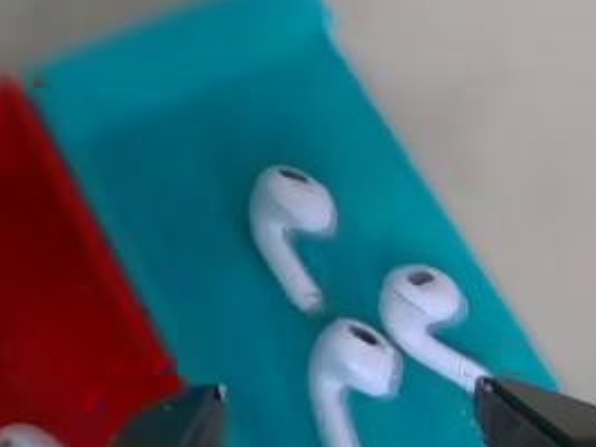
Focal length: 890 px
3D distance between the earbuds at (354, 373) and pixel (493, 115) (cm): 8.0
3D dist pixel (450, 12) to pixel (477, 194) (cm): 5.2
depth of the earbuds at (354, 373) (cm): 18.6
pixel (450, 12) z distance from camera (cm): 23.7
